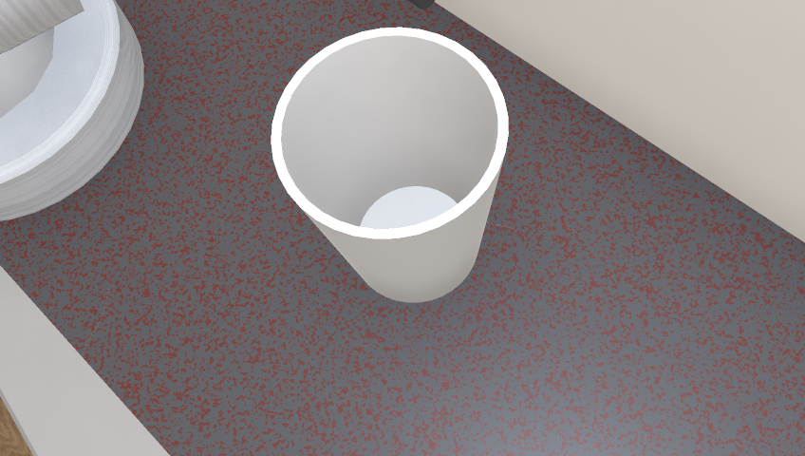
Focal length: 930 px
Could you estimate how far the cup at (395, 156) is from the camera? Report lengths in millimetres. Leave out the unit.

337

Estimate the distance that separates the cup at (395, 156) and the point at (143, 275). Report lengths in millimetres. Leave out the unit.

108

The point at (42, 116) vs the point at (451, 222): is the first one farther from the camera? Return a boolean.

true

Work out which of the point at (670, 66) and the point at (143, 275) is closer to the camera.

point at (670, 66)

